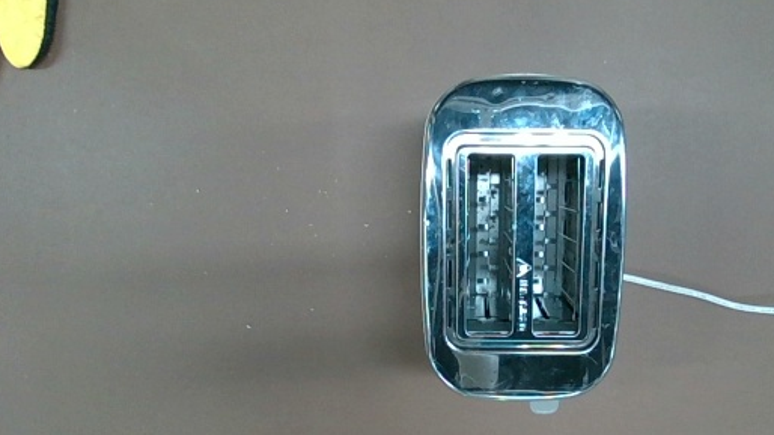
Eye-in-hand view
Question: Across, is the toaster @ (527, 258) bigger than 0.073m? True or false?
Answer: True

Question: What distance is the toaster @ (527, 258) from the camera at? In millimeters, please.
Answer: 440mm

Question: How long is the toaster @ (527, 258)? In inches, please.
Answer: 9.7in

